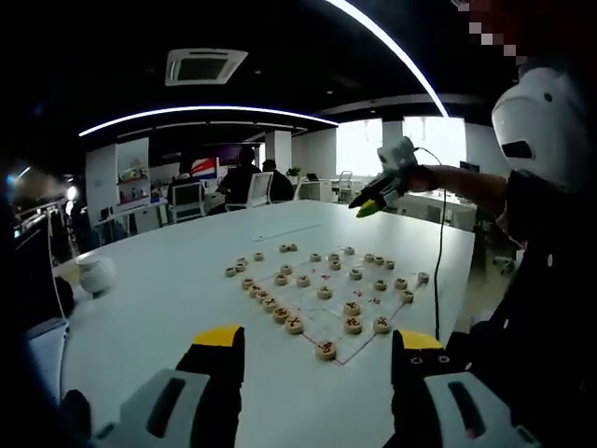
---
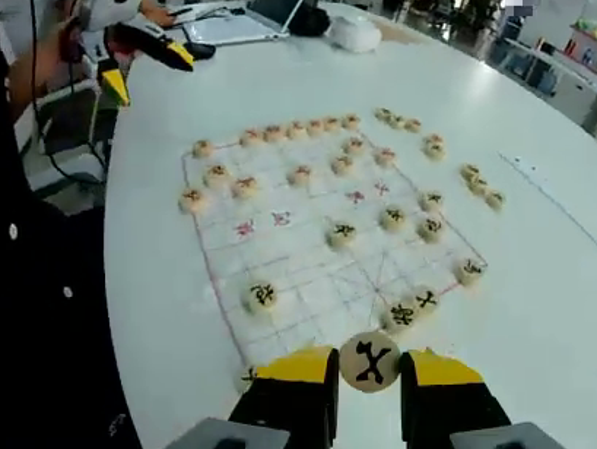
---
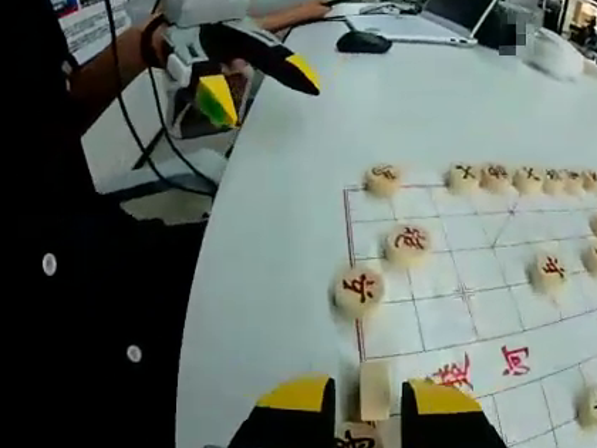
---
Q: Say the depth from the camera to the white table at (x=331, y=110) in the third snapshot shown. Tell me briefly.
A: Roughly 311 mm from the viewpoint.
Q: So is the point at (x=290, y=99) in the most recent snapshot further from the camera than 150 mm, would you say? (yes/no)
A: Yes
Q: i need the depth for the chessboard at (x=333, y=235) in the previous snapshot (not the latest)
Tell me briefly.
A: About 277 mm.
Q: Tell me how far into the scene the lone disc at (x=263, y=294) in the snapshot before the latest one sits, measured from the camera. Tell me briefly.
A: It's 233 mm away.
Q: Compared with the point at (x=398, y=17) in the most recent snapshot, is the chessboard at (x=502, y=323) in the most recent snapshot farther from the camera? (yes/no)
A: No
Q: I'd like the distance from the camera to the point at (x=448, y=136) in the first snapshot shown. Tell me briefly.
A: I'd say 3108 mm.
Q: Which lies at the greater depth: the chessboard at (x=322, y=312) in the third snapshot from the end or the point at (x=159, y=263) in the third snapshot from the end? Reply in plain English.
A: Farther: the point at (x=159, y=263) in the third snapshot from the end
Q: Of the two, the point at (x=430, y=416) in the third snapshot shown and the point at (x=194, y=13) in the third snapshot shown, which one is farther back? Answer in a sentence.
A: The farther one is the point at (x=194, y=13) in the third snapshot shown.
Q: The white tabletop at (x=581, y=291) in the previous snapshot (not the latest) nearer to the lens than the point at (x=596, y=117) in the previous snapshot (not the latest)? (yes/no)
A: Yes
